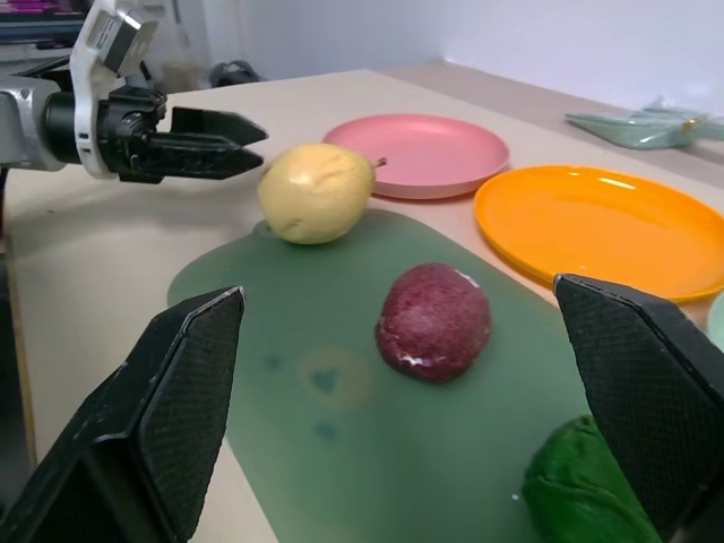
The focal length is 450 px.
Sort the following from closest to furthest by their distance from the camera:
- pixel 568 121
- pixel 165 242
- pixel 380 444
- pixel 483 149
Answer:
pixel 380 444 → pixel 165 242 → pixel 483 149 → pixel 568 121

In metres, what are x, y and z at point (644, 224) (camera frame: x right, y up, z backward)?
(0.240, 0.038, -0.369)

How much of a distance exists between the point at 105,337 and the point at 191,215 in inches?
5.65

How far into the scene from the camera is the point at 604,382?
8.0 cm

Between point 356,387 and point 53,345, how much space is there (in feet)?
0.59

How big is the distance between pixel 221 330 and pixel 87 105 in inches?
10.86

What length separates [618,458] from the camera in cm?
7.7

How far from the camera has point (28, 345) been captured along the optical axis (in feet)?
0.85

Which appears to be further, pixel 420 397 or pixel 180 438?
pixel 420 397

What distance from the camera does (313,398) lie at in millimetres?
231

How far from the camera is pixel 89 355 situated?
0.25 metres

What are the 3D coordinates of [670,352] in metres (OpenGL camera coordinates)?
(0.046, -0.012, -0.065)

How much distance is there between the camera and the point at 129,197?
0.40 m

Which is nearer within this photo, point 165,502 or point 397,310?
point 165,502

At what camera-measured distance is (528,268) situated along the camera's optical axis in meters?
0.31

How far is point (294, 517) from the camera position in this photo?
0.18 meters

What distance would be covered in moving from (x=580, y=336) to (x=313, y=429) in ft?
0.52

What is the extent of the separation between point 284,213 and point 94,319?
0.14 meters

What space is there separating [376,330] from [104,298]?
0.615 feet

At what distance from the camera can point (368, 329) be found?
10.64 inches

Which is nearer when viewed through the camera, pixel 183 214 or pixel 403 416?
pixel 403 416

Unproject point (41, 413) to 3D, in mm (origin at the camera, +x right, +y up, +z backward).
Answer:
(-160, -72, -222)

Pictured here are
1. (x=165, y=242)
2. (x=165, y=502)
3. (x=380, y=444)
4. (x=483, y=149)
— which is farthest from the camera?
(x=483, y=149)
